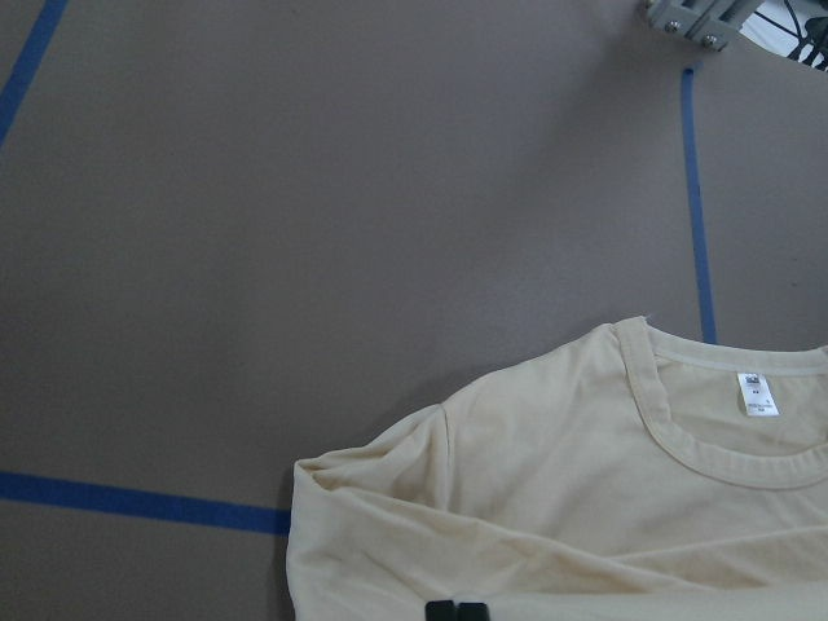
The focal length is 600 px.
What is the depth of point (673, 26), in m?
0.438
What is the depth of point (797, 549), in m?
0.312
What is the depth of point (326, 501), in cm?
25.5
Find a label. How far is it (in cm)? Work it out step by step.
Location: (757, 395)
Opposite edges: (753, 373), (764, 416)
Apparent span = √((764 − 753)² + (416 − 373)²) = 44 px
Physical span ≈ 2.5 cm
Distance from the camera = focal length × physical span ÷ apparent span = 600 × 2.5 ÷ 44 = 34.1 cm
